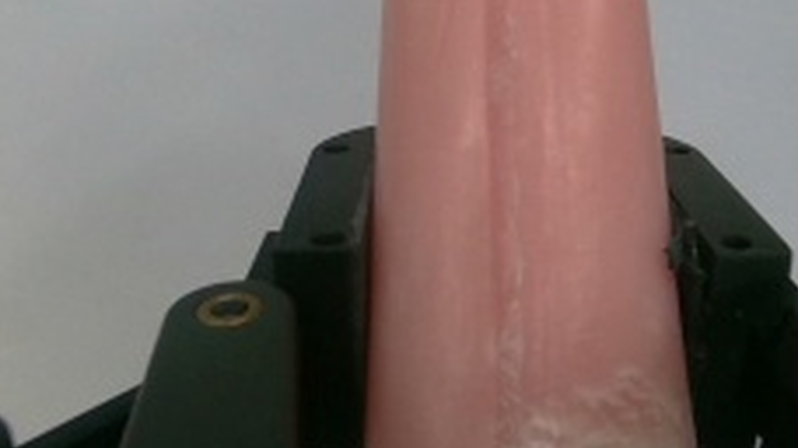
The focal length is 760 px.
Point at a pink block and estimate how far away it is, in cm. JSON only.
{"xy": [530, 421], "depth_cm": 7.2}
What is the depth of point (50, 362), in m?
0.160
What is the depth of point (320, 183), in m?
0.094
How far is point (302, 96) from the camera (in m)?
0.192
